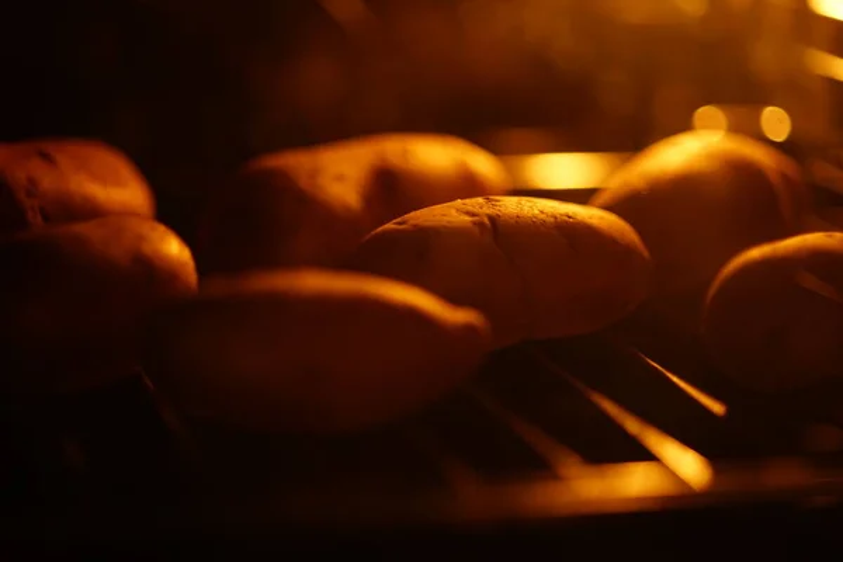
Prompt: Need depth of the golden brown potato @ <311, 350> from the camera. (Unit: centimetres) Digits only.
Response: 51.0

Prompt: Judging by depth only, is the surface at <658, 333> nearer to the viewer than the surface at <250, 405>? Return a boolean.
Response: False

Prompt: Depth reading at the surface at <776, 255>? (Unit: centimetres) Digits only.
Response: 59.4

